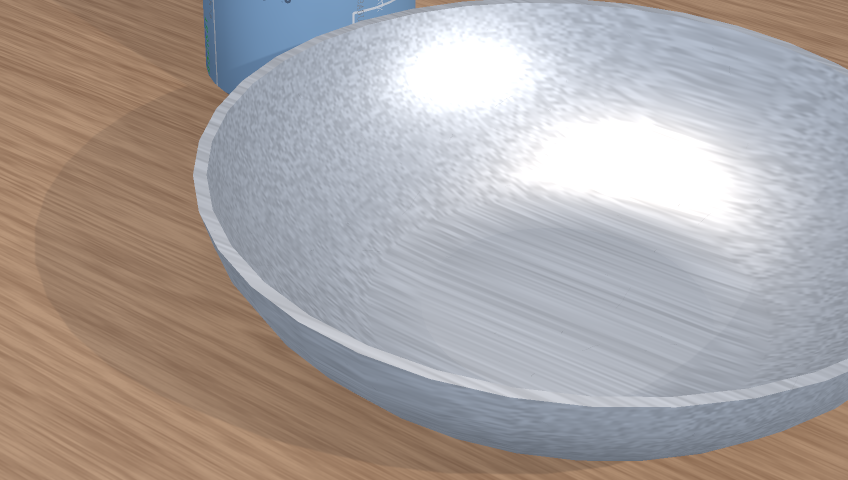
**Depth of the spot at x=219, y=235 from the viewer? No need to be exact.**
333mm

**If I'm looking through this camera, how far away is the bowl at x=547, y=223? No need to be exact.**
416mm

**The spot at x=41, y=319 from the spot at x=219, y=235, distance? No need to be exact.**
72mm

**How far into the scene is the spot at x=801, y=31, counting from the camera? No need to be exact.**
527mm

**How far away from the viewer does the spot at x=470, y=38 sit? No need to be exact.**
433mm

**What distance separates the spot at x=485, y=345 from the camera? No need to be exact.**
372mm

